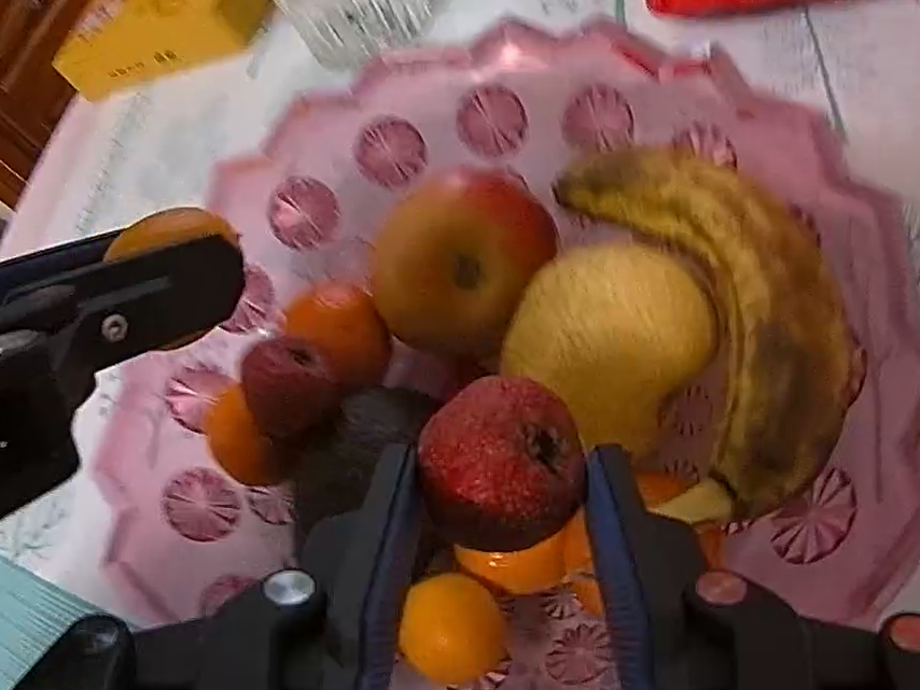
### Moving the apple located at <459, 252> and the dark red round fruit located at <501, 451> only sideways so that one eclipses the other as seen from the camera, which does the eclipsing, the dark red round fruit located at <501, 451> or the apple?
The dark red round fruit.

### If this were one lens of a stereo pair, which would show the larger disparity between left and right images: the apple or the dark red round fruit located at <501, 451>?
The dark red round fruit.

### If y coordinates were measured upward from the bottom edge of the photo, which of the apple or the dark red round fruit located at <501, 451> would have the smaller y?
The dark red round fruit.

